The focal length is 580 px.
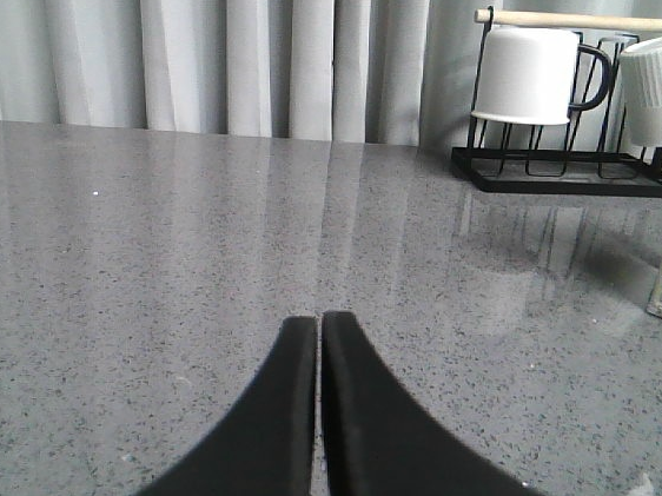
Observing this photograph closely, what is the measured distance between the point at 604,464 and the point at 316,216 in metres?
0.309

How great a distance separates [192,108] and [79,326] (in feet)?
1.580

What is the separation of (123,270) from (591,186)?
476mm

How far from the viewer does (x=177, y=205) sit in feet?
1.700

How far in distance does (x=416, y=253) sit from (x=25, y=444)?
28.9cm

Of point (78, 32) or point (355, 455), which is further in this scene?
point (78, 32)

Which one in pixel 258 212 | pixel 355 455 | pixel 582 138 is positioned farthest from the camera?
pixel 582 138

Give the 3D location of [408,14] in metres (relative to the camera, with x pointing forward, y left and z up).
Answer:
(0.713, -0.097, 0.294)

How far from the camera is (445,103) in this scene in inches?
29.67

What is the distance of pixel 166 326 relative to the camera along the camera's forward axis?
1.118 ft

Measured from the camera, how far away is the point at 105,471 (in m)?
0.245

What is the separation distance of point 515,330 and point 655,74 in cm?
35.4

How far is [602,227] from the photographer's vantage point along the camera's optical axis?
527 millimetres

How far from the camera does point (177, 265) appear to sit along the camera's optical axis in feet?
1.351

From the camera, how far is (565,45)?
53.2 centimetres

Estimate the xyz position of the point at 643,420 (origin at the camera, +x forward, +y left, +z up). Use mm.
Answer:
(292, -153, -84)

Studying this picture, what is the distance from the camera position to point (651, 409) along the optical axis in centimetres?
30.0

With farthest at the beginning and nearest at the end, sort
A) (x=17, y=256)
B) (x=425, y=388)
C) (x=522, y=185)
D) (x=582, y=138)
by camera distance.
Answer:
(x=582, y=138) → (x=522, y=185) → (x=17, y=256) → (x=425, y=388)

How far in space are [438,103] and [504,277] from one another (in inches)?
15.60

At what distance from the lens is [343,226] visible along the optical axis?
0.495 metres

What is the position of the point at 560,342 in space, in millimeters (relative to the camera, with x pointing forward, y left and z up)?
(351, -137, -56)

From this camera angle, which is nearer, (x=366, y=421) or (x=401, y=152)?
(x=366, y=421)

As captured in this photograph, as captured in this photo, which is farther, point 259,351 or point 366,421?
point 259,351
